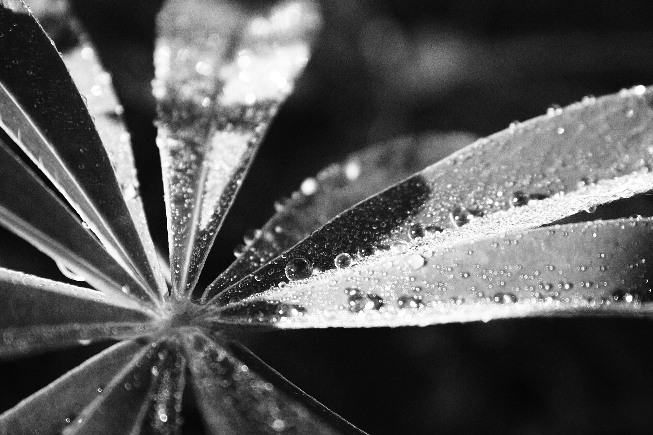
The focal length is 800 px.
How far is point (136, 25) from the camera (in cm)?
8.8
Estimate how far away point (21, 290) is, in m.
0.05
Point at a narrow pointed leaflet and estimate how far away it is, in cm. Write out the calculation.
Position in the image: (335, 198)
Endpoints: (202, 296), (465, 133)
Apparent span = √((465 - 202)² + (296 - 133)²) = 309 px
Actual span ≈ 2.6 cm
Distance = focal length · actual span / apparent span = 800 · 2.6 / 309 = 6.7 cm
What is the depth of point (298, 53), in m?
0.07
